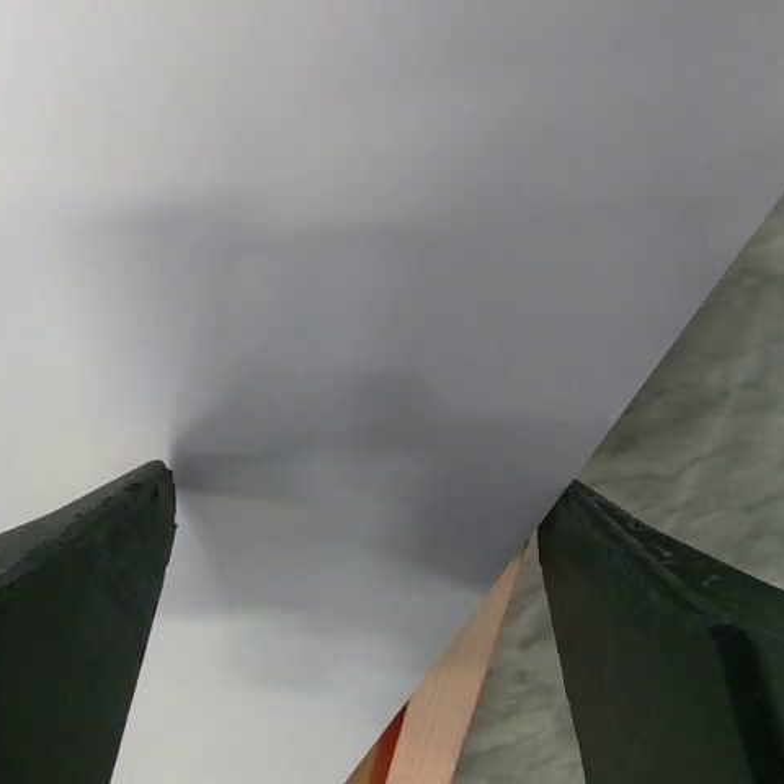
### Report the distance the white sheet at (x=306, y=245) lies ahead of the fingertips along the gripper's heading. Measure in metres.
0.027m forward.

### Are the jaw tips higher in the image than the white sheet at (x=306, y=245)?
No.

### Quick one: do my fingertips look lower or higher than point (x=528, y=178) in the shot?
Lower.

